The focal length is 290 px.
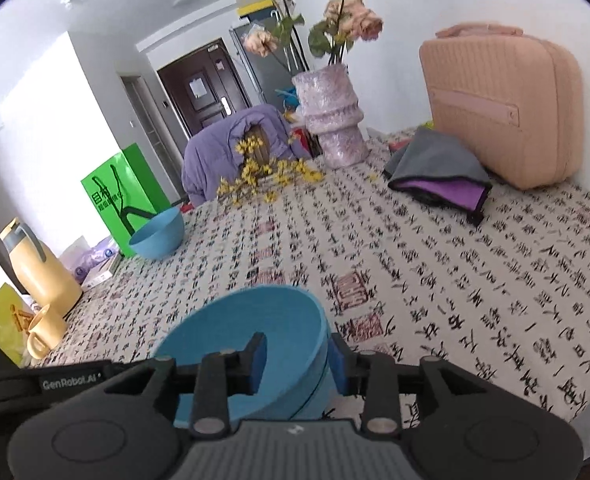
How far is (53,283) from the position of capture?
59.9cm

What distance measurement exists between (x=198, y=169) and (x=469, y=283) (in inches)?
50.07

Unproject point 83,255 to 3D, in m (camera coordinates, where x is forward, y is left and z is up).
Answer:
(0.769, 0.685, -0.031)

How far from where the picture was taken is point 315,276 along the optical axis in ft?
1.240

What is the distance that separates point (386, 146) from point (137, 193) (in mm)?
649

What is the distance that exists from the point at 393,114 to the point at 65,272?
1.338 m

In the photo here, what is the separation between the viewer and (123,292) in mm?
577

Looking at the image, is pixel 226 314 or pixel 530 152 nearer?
pixel 226 314

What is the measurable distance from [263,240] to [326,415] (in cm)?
34.4

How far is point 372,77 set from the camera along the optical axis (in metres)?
1.184

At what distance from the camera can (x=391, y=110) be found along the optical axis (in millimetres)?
1133

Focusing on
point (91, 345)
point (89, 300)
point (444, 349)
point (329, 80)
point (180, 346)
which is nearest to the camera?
point (180, 346)

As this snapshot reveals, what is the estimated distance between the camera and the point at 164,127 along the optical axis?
3.892 meters

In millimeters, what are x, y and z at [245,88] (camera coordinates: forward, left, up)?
(4387, 810, 2539)

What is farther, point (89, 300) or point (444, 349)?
point (89, 300)

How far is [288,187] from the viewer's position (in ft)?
2.262

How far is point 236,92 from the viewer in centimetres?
443.4
